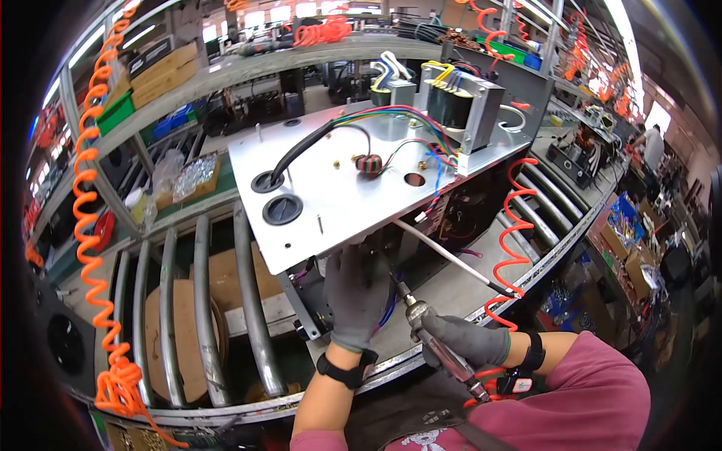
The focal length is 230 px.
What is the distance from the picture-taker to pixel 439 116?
296mm

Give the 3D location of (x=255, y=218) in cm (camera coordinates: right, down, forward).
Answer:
(-11.6, -0.6, 20.5)

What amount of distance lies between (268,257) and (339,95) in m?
1.132

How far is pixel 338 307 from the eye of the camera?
11.41 inches

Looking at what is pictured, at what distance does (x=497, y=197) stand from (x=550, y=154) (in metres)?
0.681

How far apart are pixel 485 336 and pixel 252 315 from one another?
460mm

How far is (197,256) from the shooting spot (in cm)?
51.1

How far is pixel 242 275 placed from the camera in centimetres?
48.5

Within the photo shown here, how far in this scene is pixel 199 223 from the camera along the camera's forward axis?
1.938 ft

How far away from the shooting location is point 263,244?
0.609ft

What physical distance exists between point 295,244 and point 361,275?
12.2cm

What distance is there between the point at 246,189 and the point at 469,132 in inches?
11.47

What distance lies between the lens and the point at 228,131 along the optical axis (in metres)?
0.955

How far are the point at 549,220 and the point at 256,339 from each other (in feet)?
3.331

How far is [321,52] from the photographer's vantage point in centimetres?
48.4

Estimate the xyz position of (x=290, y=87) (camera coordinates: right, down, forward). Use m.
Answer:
(-0.404, -0.670, 0.926)

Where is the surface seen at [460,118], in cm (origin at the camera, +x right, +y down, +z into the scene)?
(12.0, -14.8, 28.0)

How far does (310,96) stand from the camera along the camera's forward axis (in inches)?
44.89
